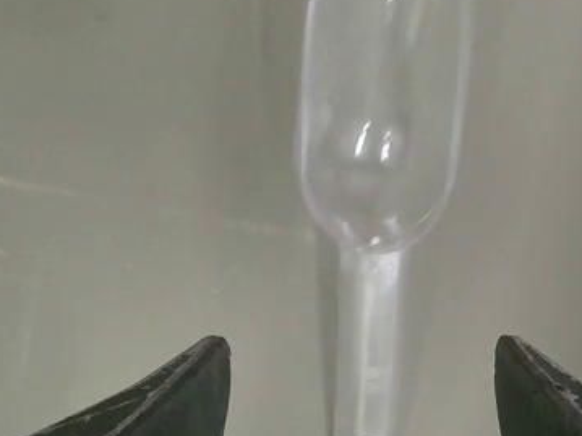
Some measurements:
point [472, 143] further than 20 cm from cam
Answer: yep
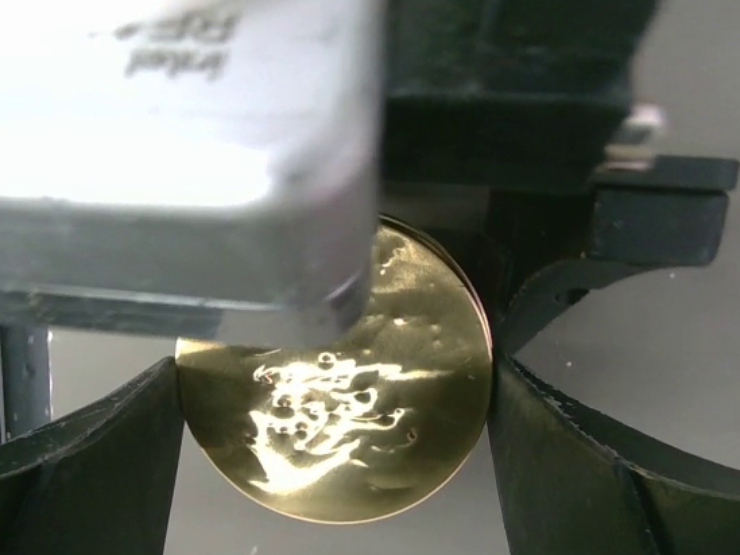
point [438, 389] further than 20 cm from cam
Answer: nope
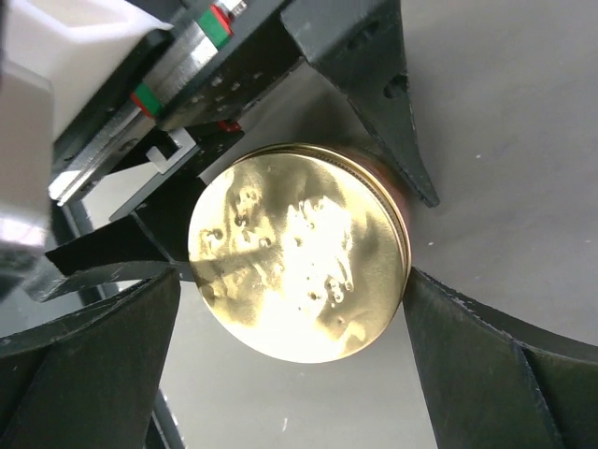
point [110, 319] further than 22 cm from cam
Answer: nope
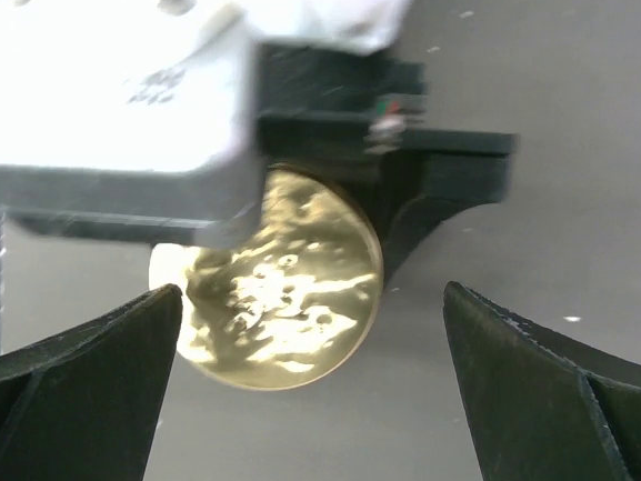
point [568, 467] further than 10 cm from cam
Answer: nope
